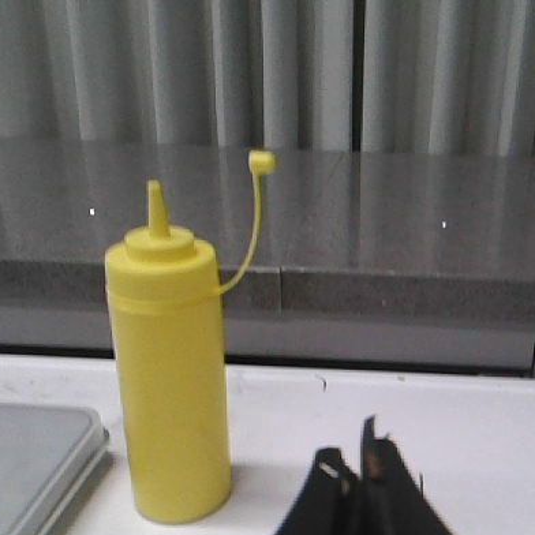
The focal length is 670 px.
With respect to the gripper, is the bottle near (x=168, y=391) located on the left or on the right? left
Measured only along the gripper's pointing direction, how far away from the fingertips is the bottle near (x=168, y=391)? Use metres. 0.246
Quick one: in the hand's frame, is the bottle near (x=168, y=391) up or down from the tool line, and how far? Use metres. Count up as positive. -0.107
